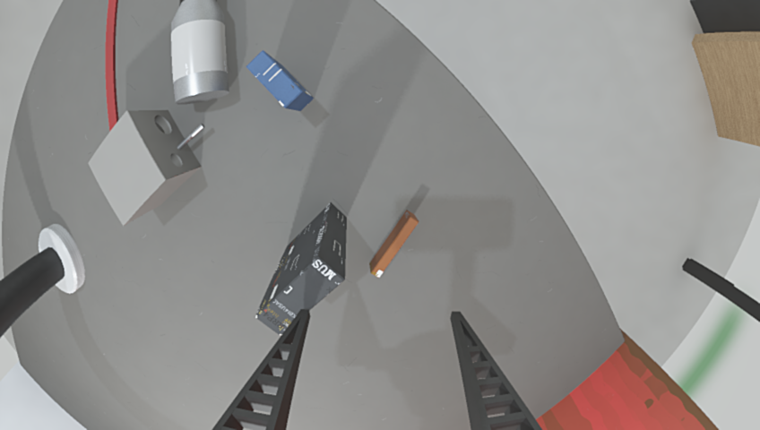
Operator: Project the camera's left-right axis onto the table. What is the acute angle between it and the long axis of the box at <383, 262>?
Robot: approx. 57 deg
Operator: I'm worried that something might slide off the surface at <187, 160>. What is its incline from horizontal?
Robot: approx. 90 deg
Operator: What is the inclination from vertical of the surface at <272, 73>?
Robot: approx. 90 deg
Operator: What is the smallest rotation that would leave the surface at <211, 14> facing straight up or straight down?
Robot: approx. 56 deg
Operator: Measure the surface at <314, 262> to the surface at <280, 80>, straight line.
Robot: approx. 11cm
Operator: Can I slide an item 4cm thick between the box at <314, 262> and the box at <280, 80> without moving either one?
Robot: yes
